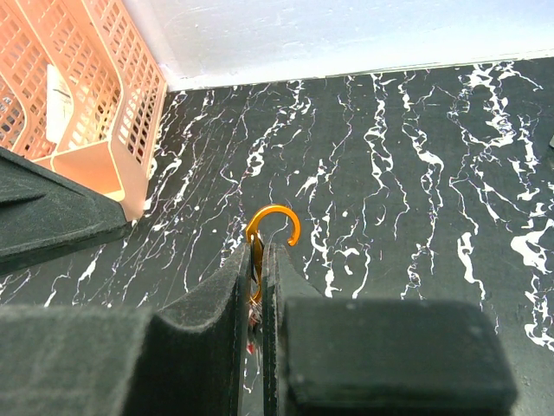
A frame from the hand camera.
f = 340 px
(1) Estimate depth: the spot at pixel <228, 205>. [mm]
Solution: 428 mm
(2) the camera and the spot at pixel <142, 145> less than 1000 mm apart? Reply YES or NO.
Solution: YES
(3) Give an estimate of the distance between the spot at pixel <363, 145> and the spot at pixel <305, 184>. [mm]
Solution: 91 mm
